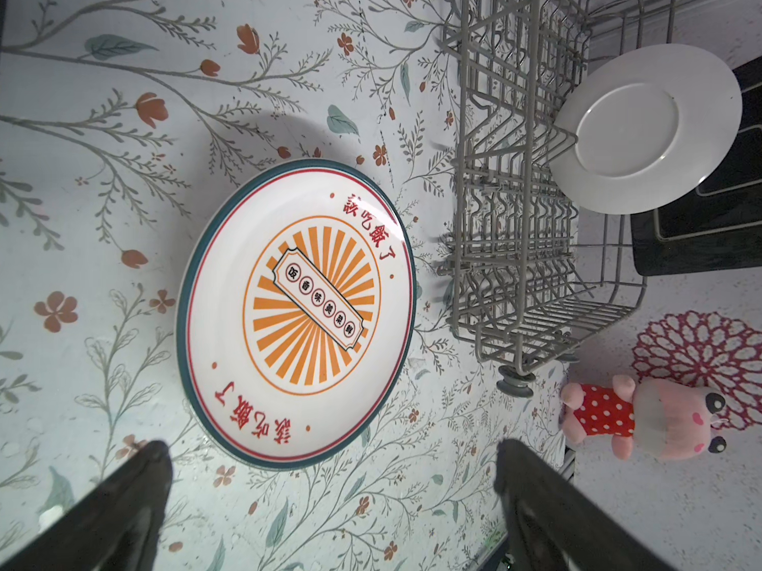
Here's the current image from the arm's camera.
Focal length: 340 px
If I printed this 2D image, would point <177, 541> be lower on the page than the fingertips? Yes.
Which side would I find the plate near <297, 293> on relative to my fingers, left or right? Should be left.
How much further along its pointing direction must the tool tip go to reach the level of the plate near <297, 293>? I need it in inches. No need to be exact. Roughly 5 in.
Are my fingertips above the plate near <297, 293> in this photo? No.
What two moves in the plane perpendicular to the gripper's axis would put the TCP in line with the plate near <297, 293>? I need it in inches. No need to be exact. You'd move 1 in to the left and 1 in down.
